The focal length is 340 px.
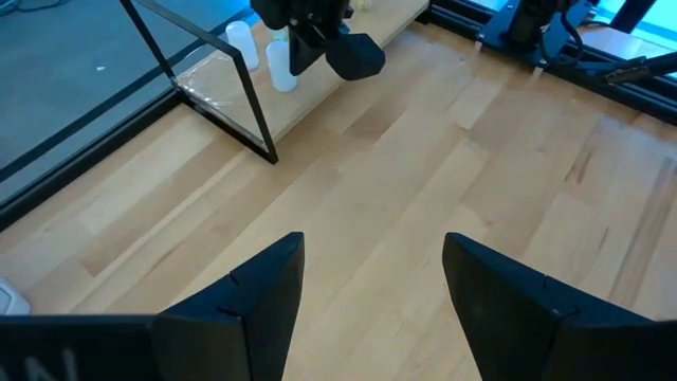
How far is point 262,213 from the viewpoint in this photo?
0.435 meters

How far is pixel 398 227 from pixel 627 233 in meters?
0.277

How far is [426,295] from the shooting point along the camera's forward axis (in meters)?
0.377

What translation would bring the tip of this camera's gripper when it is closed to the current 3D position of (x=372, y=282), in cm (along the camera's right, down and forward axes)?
(2.5, 8.1, 27.7)

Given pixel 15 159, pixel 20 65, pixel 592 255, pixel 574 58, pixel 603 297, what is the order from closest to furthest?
pixel 603 297 → pixel 592 255 → pixel 574 58 → pixel 15 159 → pixel 20 65

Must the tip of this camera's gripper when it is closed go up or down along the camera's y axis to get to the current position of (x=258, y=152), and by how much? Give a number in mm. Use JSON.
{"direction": "up", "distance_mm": 76}

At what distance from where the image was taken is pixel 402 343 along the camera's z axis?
352 mm

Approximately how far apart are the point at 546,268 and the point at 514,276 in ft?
1.239

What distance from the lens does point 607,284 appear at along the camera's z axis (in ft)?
1.243

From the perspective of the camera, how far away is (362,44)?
0.359 m

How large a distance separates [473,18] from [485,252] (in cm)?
65.3

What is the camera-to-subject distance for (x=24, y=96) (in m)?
1.777

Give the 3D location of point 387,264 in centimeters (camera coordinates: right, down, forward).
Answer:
(5.3, 8.1, 39.6)

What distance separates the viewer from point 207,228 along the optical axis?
0.425 metres

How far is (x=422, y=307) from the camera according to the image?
37.1 centimetres

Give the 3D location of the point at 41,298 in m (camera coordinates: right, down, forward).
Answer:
(-0.341, 0.120, 0.384)

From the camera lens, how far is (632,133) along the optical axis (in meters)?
0.487

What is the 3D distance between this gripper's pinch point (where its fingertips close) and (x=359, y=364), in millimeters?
280

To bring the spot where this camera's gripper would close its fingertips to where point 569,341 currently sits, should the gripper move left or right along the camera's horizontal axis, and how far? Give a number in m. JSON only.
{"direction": "right", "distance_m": 0.026}

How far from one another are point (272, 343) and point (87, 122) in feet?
6.750

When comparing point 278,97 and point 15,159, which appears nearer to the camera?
point 278,97

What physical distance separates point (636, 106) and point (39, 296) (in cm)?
83.1

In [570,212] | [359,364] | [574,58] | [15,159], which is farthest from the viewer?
[15,159]

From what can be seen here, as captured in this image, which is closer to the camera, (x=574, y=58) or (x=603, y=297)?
(x=603, y=297)

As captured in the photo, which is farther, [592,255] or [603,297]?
[592,255]

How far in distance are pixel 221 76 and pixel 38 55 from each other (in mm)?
2222

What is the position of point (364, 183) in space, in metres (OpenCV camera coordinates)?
(0.030, -0.013, 0.454)
